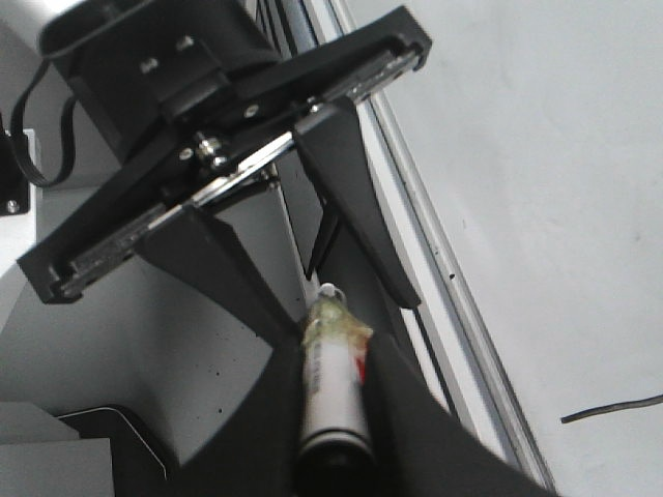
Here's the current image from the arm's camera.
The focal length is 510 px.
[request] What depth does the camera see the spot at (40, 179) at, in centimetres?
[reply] ~25.5 cm
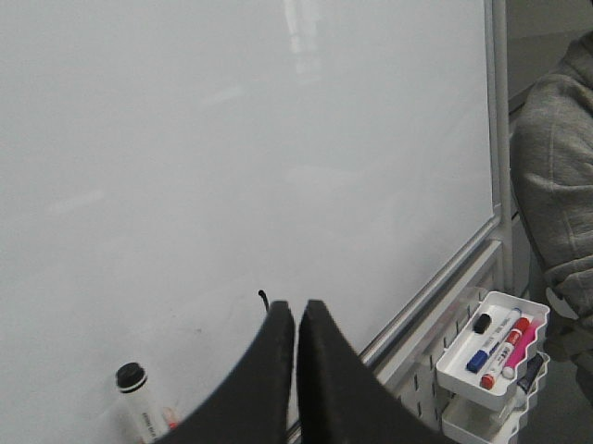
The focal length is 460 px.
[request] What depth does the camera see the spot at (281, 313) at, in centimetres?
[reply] ~10.2 cm
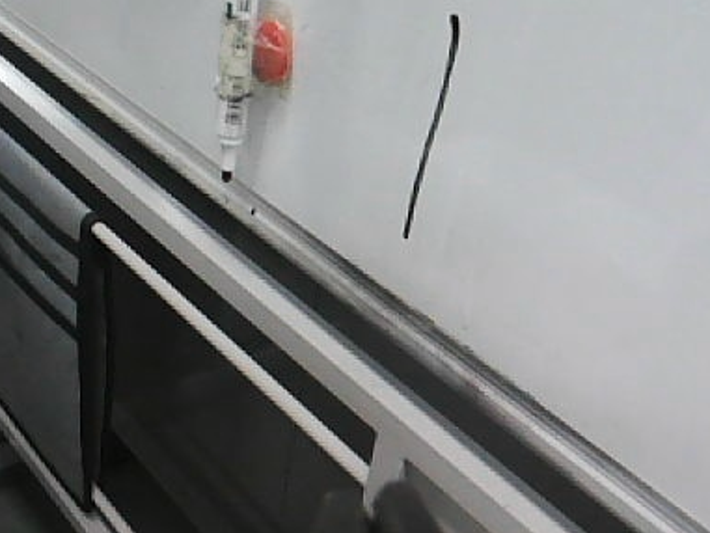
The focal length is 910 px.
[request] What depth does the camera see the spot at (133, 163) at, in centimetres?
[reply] ~57.9 cm
